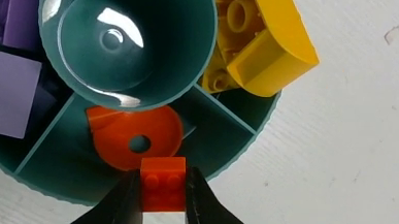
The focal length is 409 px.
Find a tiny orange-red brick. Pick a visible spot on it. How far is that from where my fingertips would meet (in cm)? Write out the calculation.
Where the fingertips would meet: at (164, 177), depth ≈ 14.9 cm
Tiny orange-red brick: at (164, 176), depth ≈ 14.2 cm
Ahead = object depth - fingertip depth = 14.2 - 14.9 = -0.7 cm
Right of the fingertips ≈ 0.0 cm
Down from the fingertips ≈ -0.1 cm
Straight-line distance = sqrt(ahead^2 + right^2 + down^2) = sqrt((-0.7)^2 + 0.0^2 + (-0.1)^2) = 0.7 cm
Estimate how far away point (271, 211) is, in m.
0.30
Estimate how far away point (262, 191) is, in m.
0.29
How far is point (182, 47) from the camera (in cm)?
18.0
